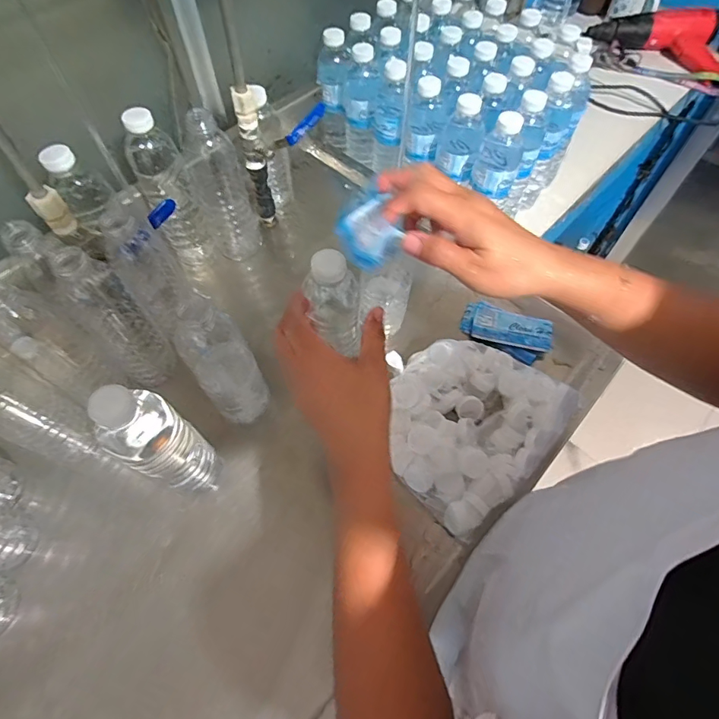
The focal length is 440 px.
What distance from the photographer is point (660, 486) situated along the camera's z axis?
0.26 m

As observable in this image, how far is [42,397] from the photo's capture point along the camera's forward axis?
45.5 centimetres

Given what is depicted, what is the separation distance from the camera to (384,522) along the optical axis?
11.77 inches

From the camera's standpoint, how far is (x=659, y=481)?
0.26 meters

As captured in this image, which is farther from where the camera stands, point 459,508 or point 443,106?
point 443,106

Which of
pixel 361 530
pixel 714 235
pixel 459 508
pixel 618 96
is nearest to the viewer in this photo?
pixel 361 530

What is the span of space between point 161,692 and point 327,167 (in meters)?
0.74

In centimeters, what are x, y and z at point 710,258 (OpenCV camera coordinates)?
(148.7, -42.7, 185.0)

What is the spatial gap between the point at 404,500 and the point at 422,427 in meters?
0.09

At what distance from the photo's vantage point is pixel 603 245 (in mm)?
1473

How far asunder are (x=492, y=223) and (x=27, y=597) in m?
0.57

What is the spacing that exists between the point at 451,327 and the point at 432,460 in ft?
0.67

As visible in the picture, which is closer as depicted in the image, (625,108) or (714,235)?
(625,108)

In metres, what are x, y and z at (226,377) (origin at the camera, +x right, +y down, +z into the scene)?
(-0.132, 0.018, 0.432)

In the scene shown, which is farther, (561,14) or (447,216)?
(561,14)

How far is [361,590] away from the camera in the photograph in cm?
29.4

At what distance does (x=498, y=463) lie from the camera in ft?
1.56

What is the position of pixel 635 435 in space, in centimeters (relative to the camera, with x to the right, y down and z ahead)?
(82.7, 22.9, 131.0)

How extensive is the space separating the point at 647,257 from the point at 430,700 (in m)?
2.11

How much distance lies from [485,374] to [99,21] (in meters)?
0.76

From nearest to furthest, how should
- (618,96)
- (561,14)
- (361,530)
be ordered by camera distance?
(361,530)
(618,96)
(561,14)

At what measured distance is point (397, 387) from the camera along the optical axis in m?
0.52

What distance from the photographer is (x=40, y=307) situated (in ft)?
1.33
